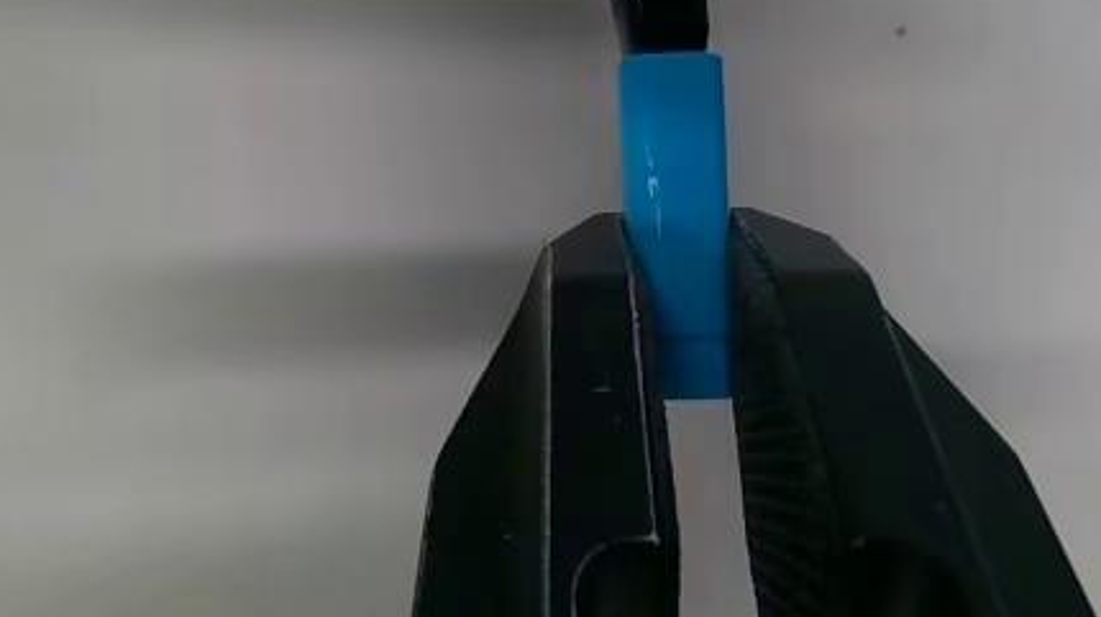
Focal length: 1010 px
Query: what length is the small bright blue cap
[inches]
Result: 1.3in
